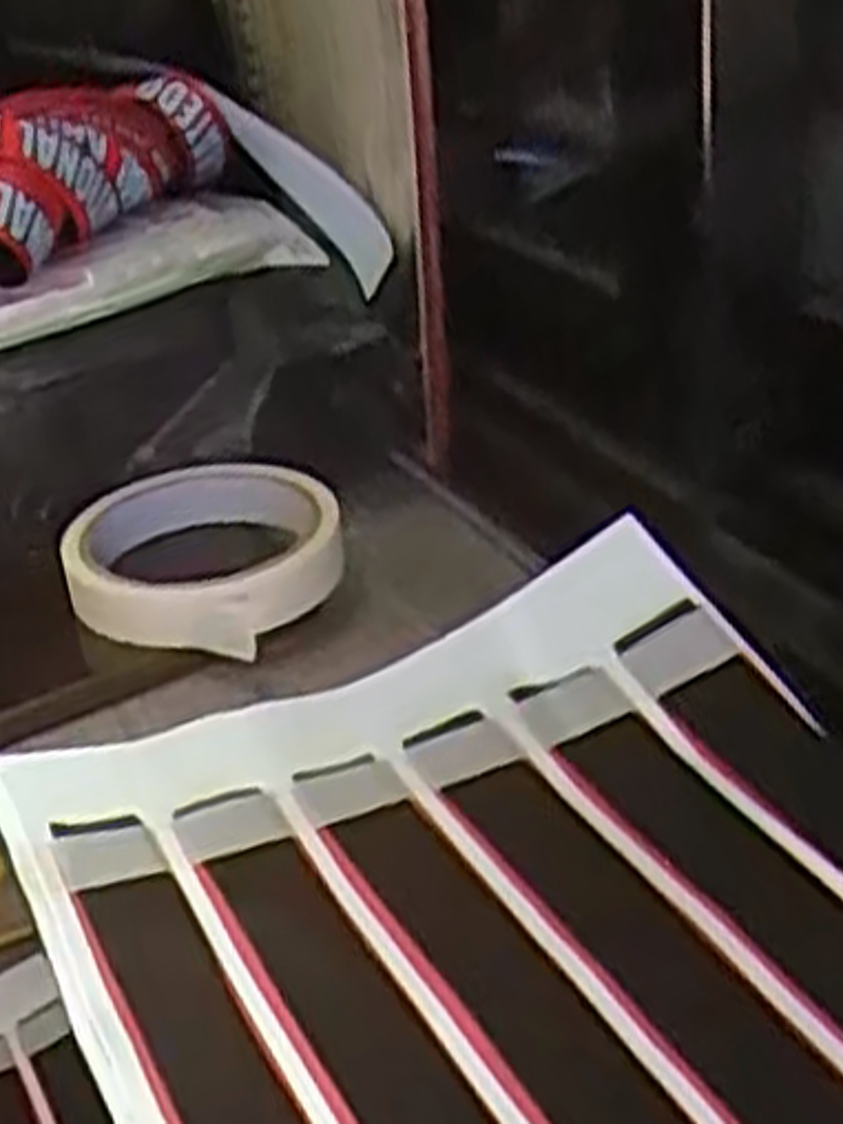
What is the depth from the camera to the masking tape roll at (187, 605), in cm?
53.0
